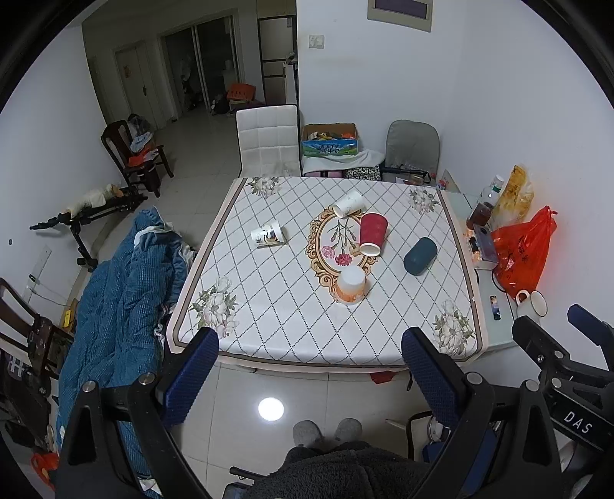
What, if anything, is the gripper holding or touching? The gripper isn't holding or touching anything.
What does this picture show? It shows a room seen from above, with several cups on a table covered by a patterned cloth and black robotic arms in the foreground.
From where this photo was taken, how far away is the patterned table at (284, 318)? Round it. 22 inches
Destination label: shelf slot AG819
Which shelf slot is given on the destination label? Shelf slot AG819
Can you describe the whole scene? A table with a floral, diamond-patterned cloth stands in a white-walled room, with several cups lying or standing on it. Black robotic arms reach in from the bottom and right edges, and a person's feet are visible below the table. A blue quilt lies to the left, chairs stand behind the table, and a red plastic bag sits on the right.
